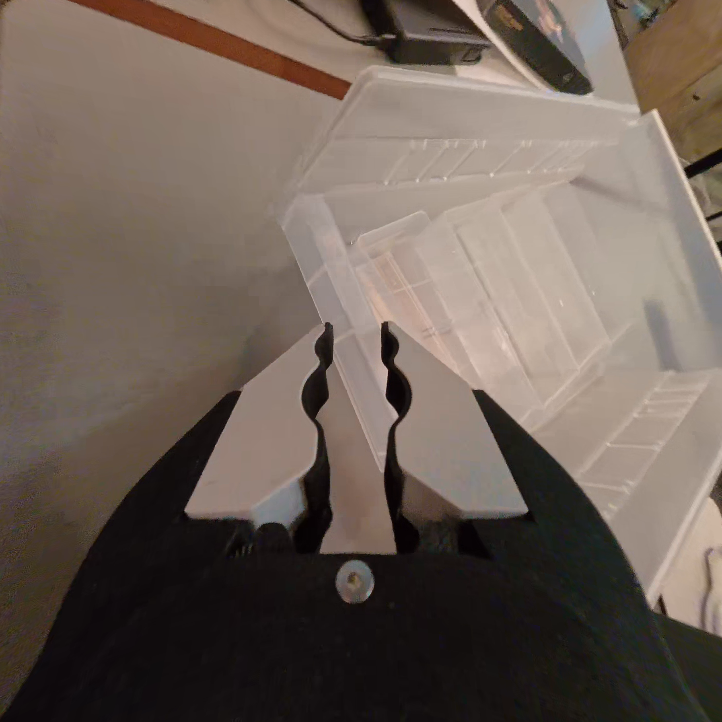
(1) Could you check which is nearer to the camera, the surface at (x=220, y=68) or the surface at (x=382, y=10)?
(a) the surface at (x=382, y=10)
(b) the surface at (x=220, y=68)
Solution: (b)
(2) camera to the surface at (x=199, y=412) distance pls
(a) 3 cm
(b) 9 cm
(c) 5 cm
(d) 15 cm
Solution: (d)
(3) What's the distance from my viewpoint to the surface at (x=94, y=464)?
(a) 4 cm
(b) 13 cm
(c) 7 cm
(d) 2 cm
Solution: (b)
